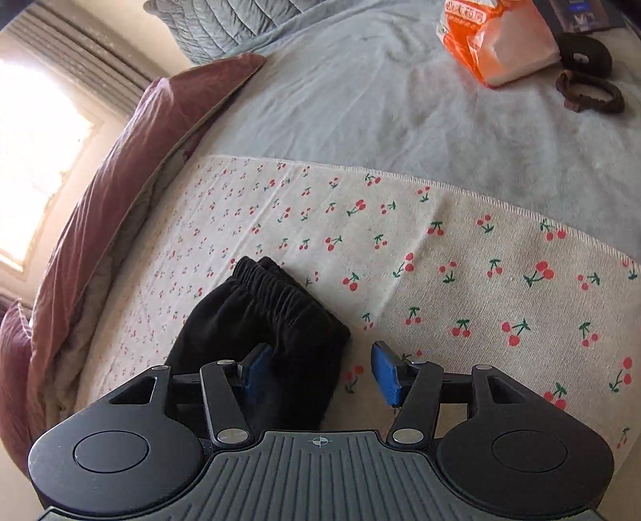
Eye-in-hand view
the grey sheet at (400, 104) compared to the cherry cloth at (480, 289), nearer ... The cherry cloth.
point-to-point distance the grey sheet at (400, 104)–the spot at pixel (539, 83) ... 15 centimetres.
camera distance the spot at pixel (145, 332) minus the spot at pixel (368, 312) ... 21 centimetres.
